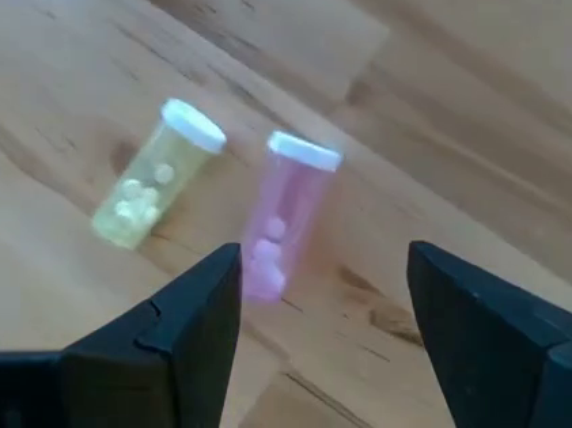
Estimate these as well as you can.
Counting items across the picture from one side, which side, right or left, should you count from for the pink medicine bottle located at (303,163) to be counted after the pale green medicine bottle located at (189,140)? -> left
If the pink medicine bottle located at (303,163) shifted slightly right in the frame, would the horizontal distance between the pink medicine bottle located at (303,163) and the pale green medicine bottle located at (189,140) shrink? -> no
